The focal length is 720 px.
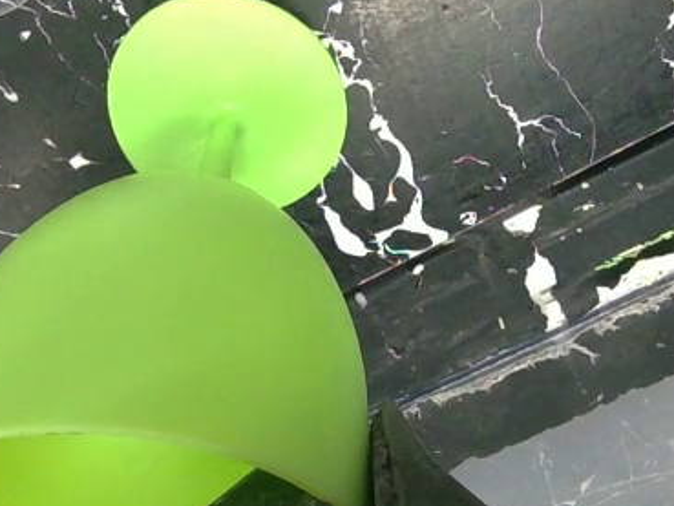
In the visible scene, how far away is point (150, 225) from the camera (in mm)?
120

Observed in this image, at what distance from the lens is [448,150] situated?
261mm

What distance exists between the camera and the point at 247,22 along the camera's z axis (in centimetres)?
22.2

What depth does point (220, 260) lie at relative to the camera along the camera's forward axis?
115mm

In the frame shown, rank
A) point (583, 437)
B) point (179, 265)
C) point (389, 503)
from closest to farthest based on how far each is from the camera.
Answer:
point (389, 503) < point (179, 265) < point (583, 437)

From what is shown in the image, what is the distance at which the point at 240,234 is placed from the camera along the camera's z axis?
0.124 m

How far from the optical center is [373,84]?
24.7 cm

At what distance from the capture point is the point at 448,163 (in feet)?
0.865

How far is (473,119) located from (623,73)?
5.4 centimetres

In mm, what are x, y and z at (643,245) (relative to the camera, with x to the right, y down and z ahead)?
(126, -3, 290)

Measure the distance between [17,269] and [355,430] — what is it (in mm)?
58

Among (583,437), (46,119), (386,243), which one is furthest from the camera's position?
(583,437)

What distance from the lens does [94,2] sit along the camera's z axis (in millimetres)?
228

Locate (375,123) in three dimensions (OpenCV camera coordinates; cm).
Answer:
(1.4, -4.5, 25.4)

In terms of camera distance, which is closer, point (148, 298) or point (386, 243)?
point (148, 298)

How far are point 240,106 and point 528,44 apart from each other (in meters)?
0.098

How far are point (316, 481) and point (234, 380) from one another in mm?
17

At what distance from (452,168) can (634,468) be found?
207 millimetres

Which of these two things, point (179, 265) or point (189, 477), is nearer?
point (179, 265)

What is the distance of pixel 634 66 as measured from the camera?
24.9 cm

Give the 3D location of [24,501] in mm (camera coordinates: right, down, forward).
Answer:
(-57, 45, 129)

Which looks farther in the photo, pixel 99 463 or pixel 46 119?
pixel 46 119
